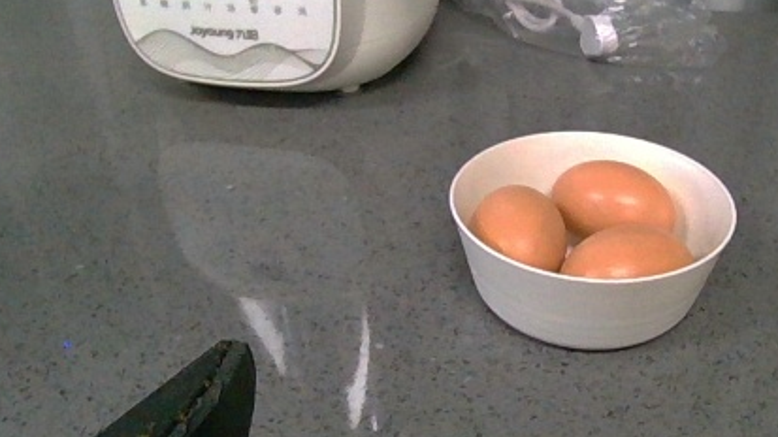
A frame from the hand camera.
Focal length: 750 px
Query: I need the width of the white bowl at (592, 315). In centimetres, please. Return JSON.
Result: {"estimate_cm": 11}
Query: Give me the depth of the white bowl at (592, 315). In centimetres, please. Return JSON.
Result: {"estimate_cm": 28}
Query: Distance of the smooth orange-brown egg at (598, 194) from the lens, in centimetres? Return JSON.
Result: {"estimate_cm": 33}
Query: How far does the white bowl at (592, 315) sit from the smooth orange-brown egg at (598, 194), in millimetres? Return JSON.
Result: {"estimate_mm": 72}
